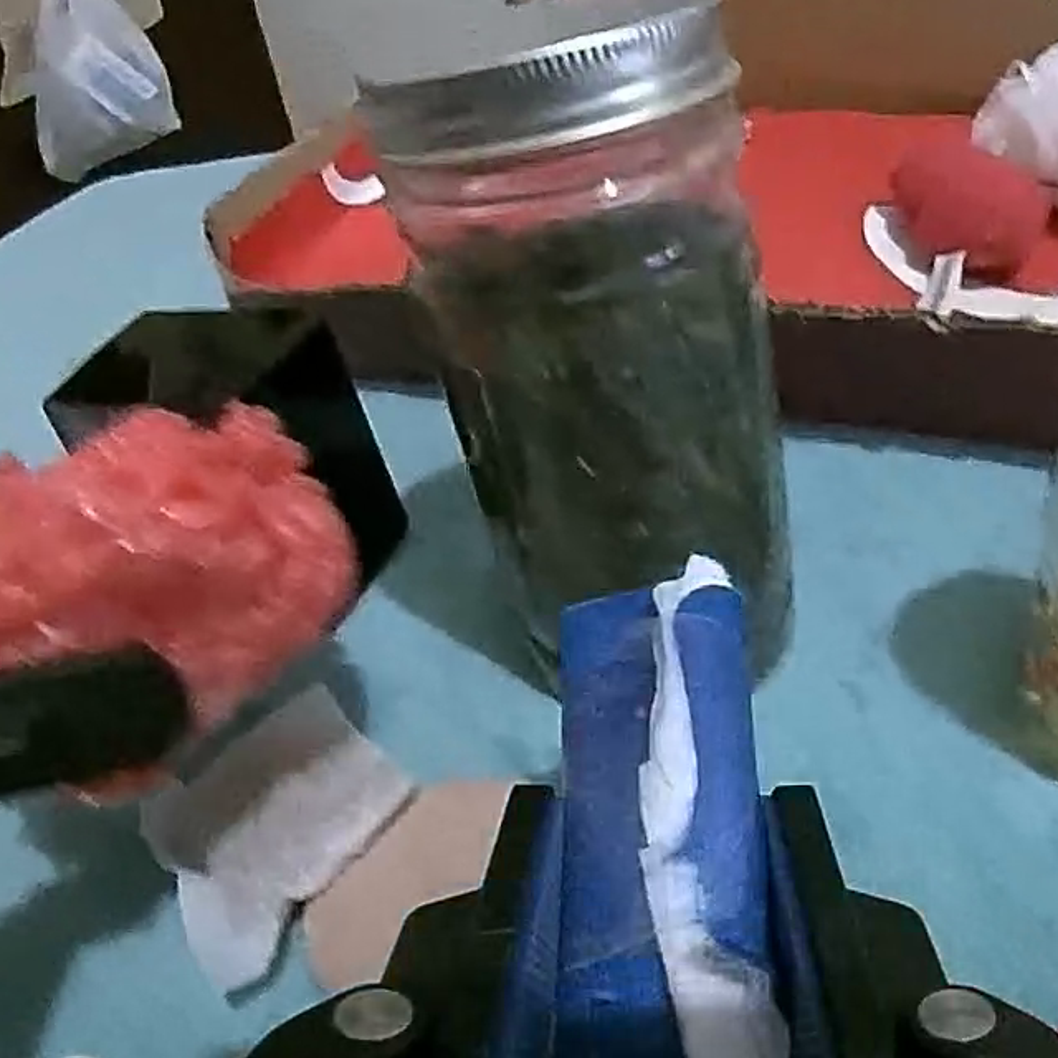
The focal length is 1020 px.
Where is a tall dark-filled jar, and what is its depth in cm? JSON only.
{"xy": [597, 333], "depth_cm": 14.4}
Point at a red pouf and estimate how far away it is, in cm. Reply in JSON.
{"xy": [971, 207], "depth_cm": 29.3}
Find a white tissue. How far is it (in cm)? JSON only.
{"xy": [281, 829], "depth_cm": 17.3}
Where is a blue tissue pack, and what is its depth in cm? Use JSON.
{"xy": [655, 810], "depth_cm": 10.9}
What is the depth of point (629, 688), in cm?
12.2
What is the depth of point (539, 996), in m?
0.089
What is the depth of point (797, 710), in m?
0.193
